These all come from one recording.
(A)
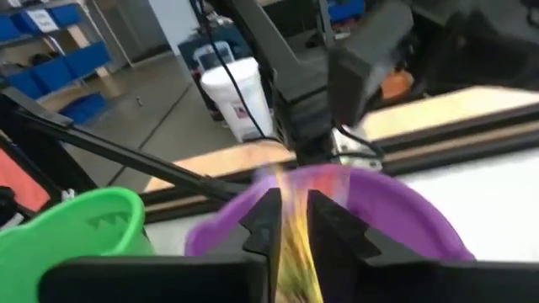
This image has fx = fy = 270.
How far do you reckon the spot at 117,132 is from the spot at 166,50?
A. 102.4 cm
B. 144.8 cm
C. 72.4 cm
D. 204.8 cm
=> D.
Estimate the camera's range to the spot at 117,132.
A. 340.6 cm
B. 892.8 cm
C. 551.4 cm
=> A.
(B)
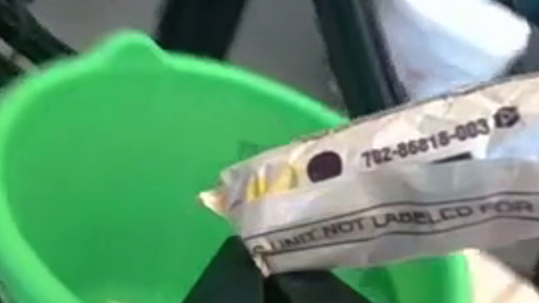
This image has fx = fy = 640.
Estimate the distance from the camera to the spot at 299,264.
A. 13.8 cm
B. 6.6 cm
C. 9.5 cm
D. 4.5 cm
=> C.
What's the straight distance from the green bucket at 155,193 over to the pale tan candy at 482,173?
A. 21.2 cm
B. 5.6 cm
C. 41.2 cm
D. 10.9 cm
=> A.
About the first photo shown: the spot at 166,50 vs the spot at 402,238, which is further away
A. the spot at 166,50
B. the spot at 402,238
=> A.
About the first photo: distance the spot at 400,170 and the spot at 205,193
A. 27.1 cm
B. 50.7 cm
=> A.
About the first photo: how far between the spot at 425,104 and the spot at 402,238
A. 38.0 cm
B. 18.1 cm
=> A.
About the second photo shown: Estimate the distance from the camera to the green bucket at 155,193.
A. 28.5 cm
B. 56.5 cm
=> A.
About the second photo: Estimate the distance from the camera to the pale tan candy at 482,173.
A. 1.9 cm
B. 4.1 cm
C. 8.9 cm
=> C.
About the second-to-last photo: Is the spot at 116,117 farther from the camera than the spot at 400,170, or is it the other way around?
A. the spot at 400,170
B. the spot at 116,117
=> B.
